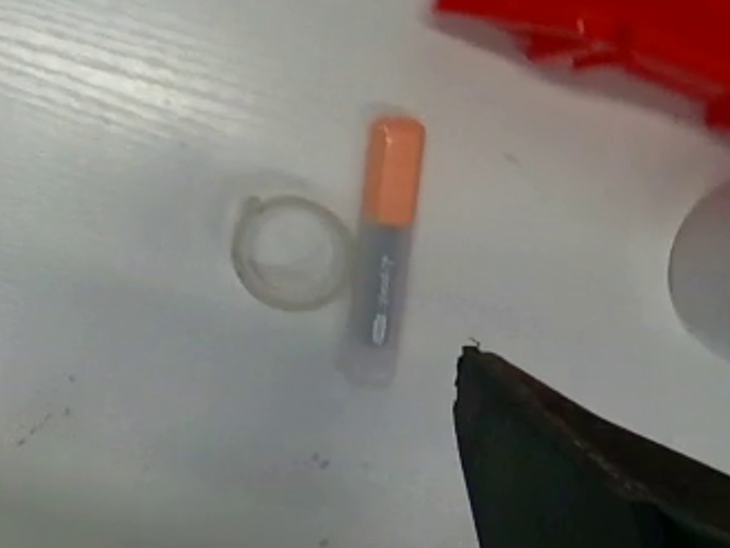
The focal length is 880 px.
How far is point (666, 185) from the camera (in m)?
0.393
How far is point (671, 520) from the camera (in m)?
0.074
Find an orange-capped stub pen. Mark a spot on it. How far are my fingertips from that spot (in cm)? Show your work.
Where the fingertips would meet: pixel (212, 363), depth ≈ 14.9 cm
Orange-capped stub pen: pixel (398, 136), depth ≈ 36.6 cm
Ahead = object depth - fingertip depth = 36.6 - 14.9 = 21.7 cm
Right of the fingertips ≈ 6.9 cm
Down from the fingertips ≈ -7.1 cm
Straight-line distance = sqrt(ahead^2 + right^2 + down^2) = sqrt(21.7^2 + 6.9^2 + (-7.1)^2) = 23.9 cm
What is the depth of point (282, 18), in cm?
37.1
